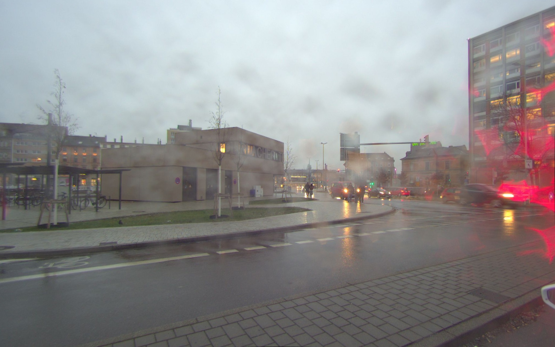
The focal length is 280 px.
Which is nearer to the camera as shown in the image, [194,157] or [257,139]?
[194,157]

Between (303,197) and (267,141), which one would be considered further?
(267,141)

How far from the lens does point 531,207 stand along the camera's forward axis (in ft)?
77.8

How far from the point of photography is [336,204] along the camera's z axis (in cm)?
1969

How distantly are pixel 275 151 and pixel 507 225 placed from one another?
27519mm

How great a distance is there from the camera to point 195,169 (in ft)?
83.7

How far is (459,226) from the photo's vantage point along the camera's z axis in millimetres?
9267

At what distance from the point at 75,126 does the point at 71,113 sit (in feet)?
1.88

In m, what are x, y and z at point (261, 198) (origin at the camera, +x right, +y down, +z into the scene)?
(-1.78, 2.19, 27.86)

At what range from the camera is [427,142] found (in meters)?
28.2

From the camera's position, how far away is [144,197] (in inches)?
950

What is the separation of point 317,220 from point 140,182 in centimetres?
1909

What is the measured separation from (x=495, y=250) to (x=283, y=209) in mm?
20813

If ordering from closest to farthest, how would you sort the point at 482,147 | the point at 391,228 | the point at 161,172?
the point at 391,228 → the point at 161,172 → the point at 482,147

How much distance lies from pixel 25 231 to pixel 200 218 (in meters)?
5.75

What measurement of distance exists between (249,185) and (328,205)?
53.9 ft

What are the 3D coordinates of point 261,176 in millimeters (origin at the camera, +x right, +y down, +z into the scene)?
(-2394, 156, 36641)

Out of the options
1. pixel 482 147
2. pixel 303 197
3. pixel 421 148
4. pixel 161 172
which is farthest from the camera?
pixel 482 147

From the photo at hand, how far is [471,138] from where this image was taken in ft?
238

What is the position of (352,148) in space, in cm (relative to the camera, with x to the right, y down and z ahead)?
(664, -236, 2607)

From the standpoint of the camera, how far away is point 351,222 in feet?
35.8

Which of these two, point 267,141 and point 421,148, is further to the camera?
point 421,148

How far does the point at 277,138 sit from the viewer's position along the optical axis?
41246mm
